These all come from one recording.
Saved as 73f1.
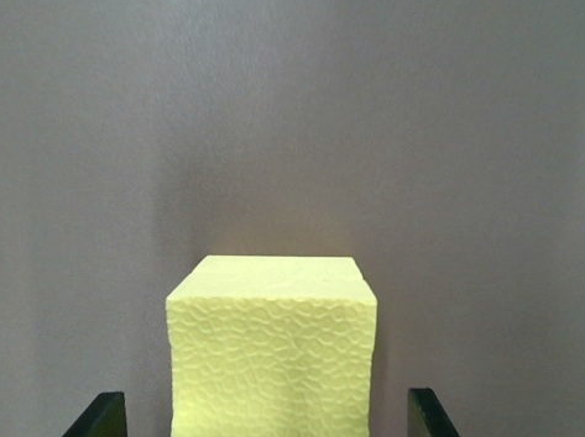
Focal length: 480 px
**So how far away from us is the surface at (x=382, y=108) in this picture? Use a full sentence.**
The range from the camera to the surface at (x=382, y=108) is 0.187 m.

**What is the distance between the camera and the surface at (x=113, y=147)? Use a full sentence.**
The picture puts the surface at (x=113, y=147) at a depth of 0.191 m.

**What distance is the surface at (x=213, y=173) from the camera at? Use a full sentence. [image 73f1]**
The depth of the surface at (x=213, y=173) is 0.191 m.

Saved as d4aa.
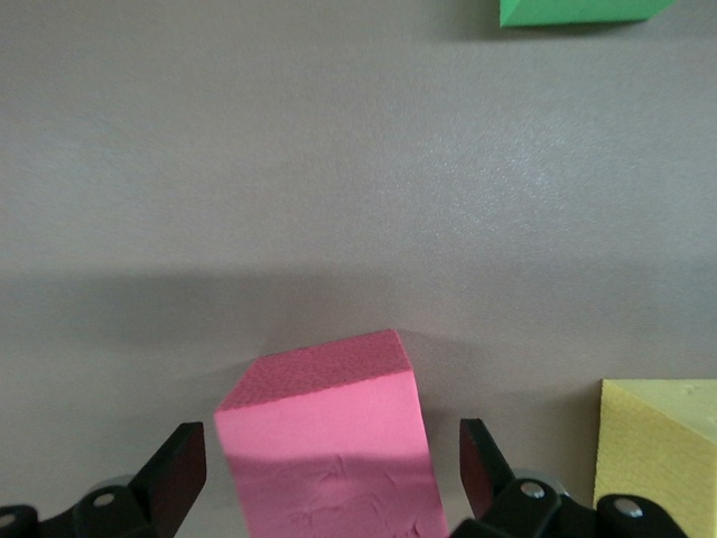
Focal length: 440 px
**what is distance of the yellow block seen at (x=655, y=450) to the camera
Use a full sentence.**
The estimated depth of the yellow block seen at (x=655, y=450) from the camera is 0.155 m.

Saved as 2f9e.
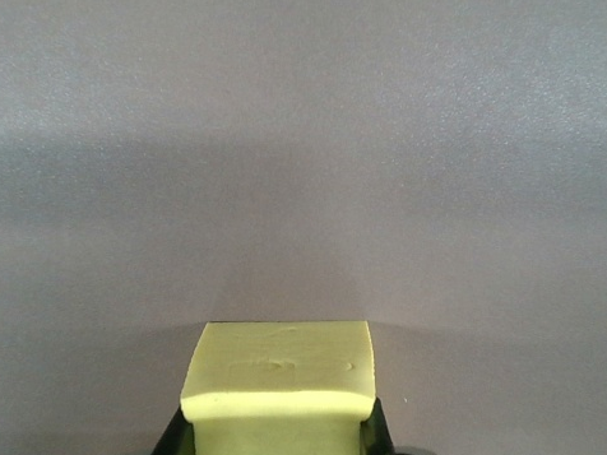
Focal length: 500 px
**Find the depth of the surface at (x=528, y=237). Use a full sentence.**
The estimated depth of the surface at (x=528, y=237) from the camera is 0.184 m.

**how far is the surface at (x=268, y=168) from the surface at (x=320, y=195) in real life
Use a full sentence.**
The estimated distance from the surface at (x=268, y=168) to the surface at (x=320, y=195) is 0.022 m.

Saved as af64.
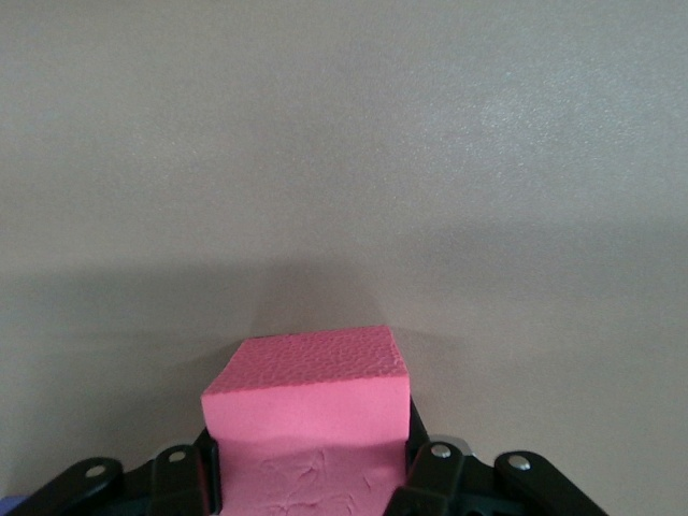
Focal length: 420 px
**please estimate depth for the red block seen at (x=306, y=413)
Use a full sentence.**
Seen from the camera, the red block seen at (x=306, y=413) lies at a depth of 0.118 m.

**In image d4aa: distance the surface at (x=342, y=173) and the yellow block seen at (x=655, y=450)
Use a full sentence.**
The actual distance between the surface at (x=342, y=173) and the yellow block seen at (x=655, y=450) is close to 0.156 m.

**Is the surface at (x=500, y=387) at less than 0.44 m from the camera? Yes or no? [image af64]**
yes

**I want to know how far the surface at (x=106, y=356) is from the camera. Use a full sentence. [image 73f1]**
Looking through the camera, the surface at (x=106, y=356) is about 0.199 m away.

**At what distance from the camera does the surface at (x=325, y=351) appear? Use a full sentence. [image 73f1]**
From the lens, the surface at (x=325, y=351) is about 0.130 m away.

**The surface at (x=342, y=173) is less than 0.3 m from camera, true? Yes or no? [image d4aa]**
yes

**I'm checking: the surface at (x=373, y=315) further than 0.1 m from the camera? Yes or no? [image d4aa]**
yes

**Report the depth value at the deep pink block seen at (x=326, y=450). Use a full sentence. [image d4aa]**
The distance between the lens and the deep pink block seen at (x=326, y=450) is 0.125 m.

